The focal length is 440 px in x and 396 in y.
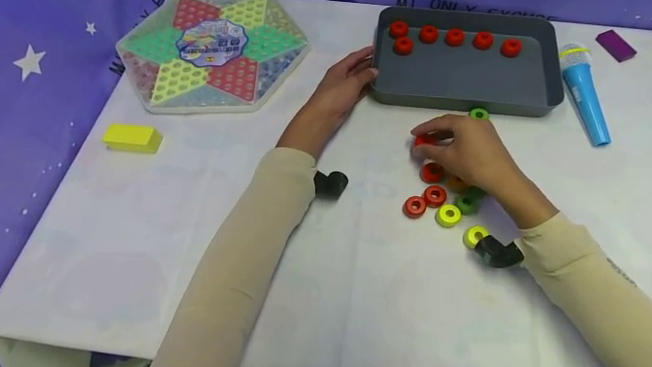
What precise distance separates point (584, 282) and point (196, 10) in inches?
26.70

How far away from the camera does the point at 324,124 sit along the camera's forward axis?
0.536 metres

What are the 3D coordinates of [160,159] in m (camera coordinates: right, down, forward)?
(-0.214, -0.037, 0.608)

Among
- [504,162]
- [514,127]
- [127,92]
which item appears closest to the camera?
[504,162]

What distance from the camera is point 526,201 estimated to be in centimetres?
42.9

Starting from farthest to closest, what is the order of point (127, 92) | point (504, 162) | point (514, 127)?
point (127, 92) → point (514, 127) → point (504, 162)

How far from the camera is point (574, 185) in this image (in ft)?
1.799

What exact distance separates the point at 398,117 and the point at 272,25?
266 mm

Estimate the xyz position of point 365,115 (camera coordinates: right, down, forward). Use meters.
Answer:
(0.056, -0.107, 0.615)

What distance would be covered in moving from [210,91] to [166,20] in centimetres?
18.1

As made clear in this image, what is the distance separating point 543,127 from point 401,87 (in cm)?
21.0

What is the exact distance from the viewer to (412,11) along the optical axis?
0.717 meters

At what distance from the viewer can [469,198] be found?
1.770ft

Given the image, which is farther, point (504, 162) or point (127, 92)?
point (127, 92)

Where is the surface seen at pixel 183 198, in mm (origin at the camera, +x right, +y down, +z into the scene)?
(-174, 18, 577)

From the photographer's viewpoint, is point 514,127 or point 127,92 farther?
point 127,92

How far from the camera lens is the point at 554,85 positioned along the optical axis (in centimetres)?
60.5

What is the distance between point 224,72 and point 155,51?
0.129 metres

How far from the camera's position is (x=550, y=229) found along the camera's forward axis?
0.417 m

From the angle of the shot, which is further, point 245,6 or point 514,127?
point 245,6

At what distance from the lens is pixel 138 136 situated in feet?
1.949

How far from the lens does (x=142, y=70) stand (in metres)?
0.666

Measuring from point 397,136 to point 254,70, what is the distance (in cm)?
24.1
